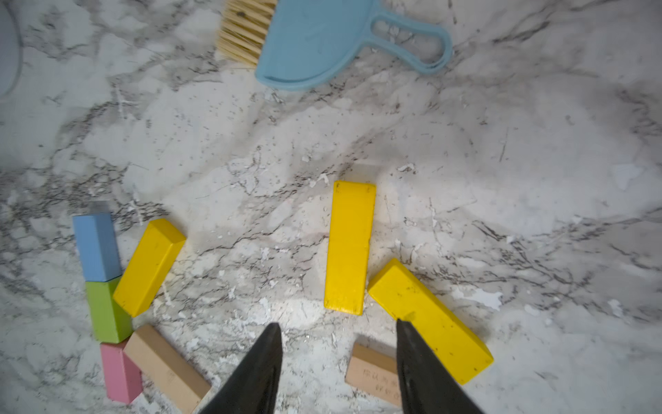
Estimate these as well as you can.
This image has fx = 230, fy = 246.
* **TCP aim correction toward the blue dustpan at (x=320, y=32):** 10mm to the left / 116mm up.
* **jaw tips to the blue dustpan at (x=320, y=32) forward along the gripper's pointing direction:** 129mm.
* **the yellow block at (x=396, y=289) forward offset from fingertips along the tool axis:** 60mm.
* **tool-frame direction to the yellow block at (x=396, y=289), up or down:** Down.
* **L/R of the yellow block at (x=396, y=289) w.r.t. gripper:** Right.
